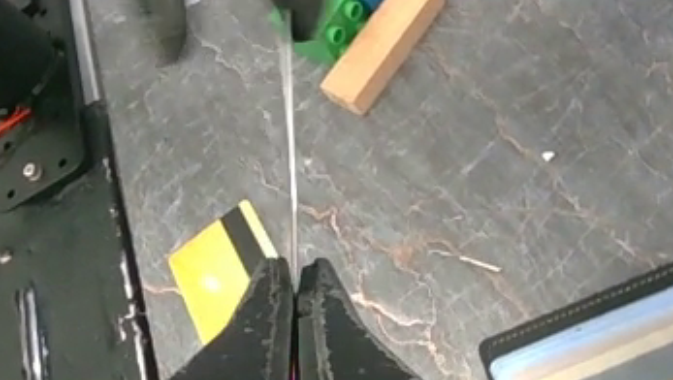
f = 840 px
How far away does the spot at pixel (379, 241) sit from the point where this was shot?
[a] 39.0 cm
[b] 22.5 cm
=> a
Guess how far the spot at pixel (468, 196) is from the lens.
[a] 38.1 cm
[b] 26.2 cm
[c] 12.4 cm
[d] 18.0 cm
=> a
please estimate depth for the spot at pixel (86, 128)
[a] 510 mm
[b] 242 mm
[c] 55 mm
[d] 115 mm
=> a
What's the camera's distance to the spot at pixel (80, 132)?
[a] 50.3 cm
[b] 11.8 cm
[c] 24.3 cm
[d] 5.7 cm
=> a
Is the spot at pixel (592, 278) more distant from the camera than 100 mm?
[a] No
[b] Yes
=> b
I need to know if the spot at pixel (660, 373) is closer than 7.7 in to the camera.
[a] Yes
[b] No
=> b
